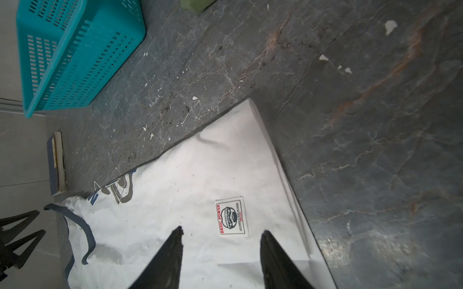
What's the along-axis gap between the gripper tips and the small sewn label near (231, 216)? Tell me briefly. About 3 inches.
